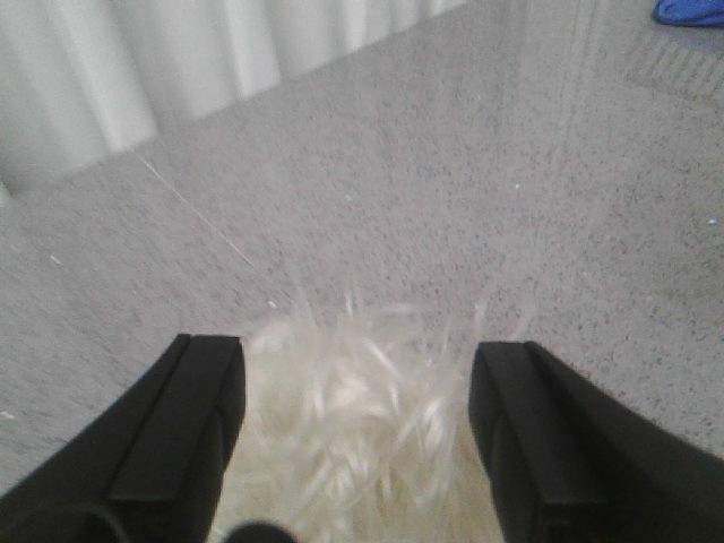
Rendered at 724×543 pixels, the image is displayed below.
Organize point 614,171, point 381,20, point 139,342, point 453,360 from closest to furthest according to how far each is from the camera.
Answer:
1. point 453,360
2. point 139,342
3. point 614,171
4. point 381,20

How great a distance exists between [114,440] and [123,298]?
303mm

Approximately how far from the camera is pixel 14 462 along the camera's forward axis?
0.278 meters

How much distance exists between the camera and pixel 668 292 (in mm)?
329

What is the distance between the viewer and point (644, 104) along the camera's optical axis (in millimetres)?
490

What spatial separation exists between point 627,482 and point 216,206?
38.4cm

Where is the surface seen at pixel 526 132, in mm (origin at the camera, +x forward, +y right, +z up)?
(470, 138, 96)

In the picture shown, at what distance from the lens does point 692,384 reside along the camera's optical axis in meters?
0.283

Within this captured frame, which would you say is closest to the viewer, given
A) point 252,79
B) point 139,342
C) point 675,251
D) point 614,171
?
point 139,342

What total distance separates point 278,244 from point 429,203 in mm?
114

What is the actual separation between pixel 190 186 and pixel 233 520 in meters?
0.287

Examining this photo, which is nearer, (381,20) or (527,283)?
(527,283)

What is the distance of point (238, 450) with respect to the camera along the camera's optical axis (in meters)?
0.242

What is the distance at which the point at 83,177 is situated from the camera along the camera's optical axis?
46.5 centimetres

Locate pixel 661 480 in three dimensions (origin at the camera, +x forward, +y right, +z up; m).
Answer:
(0.068, 0.036, -0.028)

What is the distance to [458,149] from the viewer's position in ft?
1.503

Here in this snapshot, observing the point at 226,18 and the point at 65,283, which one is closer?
the point at 65,283

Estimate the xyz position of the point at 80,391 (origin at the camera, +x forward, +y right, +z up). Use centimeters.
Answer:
(30.6, -15.4, -8.0)

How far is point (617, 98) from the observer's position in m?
0.500

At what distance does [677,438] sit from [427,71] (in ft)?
1.748

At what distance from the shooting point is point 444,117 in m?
0.499

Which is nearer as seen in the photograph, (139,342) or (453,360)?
(453,360)

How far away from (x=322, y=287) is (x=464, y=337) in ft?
0.308
